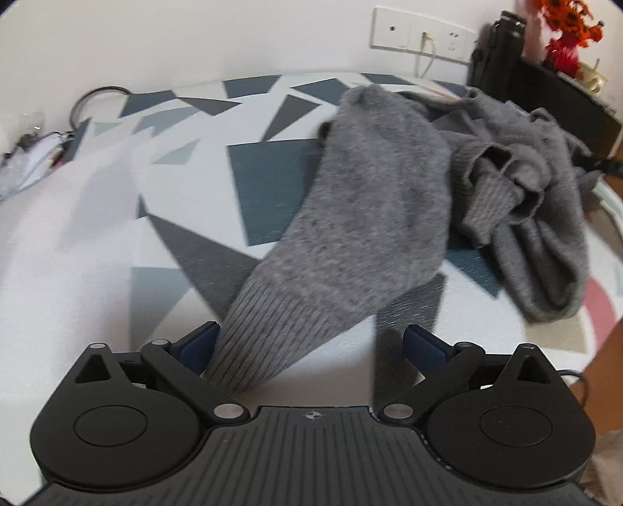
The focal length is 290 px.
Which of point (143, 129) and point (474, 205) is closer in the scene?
point (474, 205)

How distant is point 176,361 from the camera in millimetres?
81

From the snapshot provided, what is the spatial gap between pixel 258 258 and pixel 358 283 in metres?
0.072

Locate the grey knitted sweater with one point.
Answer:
(389, 202)

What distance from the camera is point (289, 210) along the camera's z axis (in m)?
0.227

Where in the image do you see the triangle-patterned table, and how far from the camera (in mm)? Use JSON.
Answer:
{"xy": [187, 218], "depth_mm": 216}

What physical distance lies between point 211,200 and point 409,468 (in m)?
0.233

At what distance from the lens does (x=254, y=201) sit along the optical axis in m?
0.231

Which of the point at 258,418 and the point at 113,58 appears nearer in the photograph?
the point at 258,418

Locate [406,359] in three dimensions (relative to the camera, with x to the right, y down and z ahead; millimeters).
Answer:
(54, 60, 152)

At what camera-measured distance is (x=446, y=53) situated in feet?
1.697

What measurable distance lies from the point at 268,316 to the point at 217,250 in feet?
0.252

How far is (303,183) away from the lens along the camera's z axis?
0.251m

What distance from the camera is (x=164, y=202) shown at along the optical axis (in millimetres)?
228

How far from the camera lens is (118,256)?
0.612 feet

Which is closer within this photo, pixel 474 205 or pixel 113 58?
pixel 474 205

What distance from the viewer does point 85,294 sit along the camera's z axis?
16.3 cm

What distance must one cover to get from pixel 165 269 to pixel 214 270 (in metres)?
0.037

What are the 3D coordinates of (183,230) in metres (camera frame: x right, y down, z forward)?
(-0.100, -0.019, 0.207)
